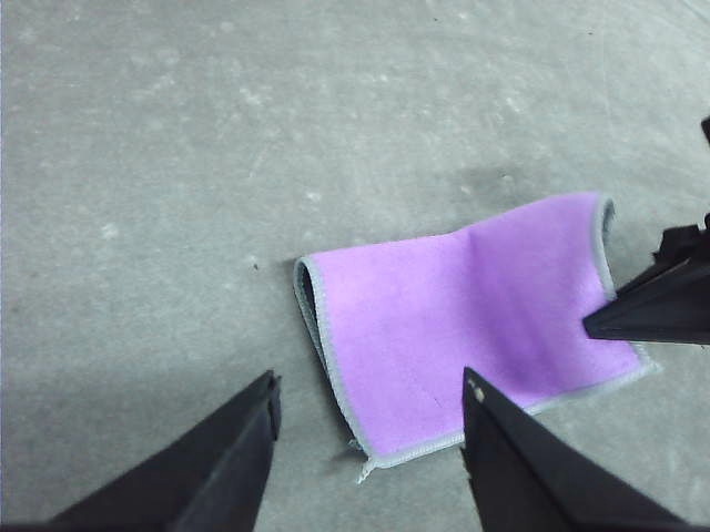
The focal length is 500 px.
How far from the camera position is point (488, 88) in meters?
0.483

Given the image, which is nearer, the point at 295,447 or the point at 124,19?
the point at 295,447

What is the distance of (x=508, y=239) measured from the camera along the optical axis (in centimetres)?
33.0

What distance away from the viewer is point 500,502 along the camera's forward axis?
0.318ft

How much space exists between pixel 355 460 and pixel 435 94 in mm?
319

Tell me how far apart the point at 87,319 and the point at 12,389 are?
4.4 centimetres

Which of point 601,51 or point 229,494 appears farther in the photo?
point 601,51

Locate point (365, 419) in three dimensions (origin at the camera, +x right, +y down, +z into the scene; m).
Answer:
(-0.002, 0.083, 0.270)

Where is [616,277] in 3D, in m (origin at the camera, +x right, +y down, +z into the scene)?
(0.202, 0.010, 0.415)

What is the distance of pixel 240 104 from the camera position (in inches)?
14.24

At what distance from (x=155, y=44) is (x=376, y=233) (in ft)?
0.681

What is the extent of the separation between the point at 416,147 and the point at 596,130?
0.744ft

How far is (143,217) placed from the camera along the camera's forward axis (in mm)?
294

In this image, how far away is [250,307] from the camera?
0.950ft

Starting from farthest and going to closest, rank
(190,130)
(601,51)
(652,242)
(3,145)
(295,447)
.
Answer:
(601,51), (652,242), (190,130), (3,145), (295,447)

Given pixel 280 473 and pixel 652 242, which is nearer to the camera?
pixel 280 473

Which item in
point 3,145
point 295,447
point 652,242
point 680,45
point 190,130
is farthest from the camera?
point 680,45

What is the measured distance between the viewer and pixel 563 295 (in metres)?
0.293

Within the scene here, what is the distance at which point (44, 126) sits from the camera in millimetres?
300

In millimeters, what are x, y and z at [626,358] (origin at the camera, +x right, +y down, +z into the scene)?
(143, 52, 282)

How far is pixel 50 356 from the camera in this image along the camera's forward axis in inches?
9.51

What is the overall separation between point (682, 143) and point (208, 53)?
0.510 m

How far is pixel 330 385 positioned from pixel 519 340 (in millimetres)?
122
